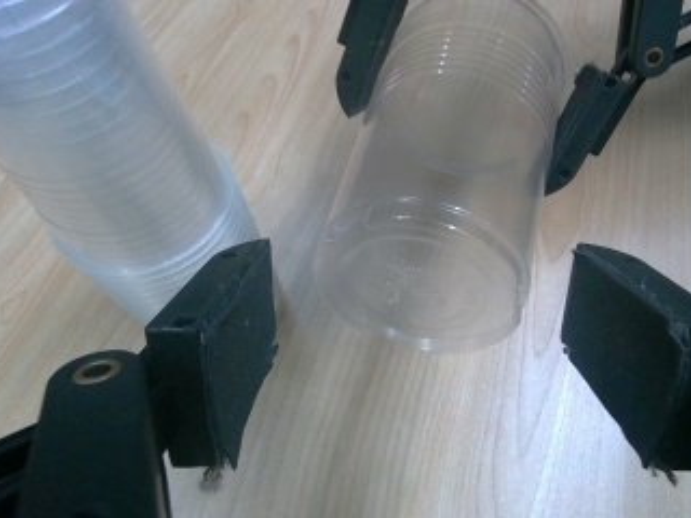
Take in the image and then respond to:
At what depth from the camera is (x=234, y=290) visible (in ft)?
0.275

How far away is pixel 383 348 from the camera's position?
0.795 feet

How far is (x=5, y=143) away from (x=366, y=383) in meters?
0.172

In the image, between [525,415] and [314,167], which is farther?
[314,167]

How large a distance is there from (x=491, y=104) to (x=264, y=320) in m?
0.079

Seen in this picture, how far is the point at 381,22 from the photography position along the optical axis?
0.131m

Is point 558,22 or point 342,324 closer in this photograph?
point 342,324

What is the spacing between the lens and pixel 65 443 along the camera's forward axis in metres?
0.056

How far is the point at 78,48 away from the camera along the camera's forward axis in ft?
0.383

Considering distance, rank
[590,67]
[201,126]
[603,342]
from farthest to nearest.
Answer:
[201,126]
[590,67]
[603,342]

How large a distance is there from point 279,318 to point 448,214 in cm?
18.0

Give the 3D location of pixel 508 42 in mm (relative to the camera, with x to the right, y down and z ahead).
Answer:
(47, -63, 132)

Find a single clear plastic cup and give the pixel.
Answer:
(439, 203)

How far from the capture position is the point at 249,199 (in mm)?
299

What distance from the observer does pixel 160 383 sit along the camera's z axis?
0.238 ft

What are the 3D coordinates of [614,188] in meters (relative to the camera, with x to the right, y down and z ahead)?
(0.168, -0.044, 0.281)

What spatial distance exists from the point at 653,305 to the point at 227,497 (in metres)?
0.202

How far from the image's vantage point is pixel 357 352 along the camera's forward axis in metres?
0.243
